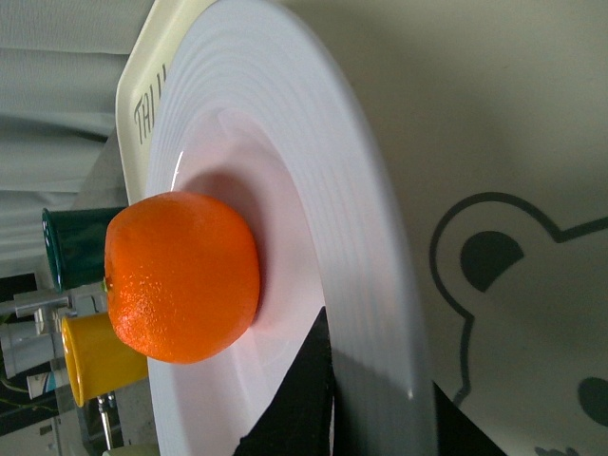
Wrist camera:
the orange left-right offset from the gripper axis (centimeters; positive means right): -5.2
forward reach from fingertips to the orange (centimeters): 3.6
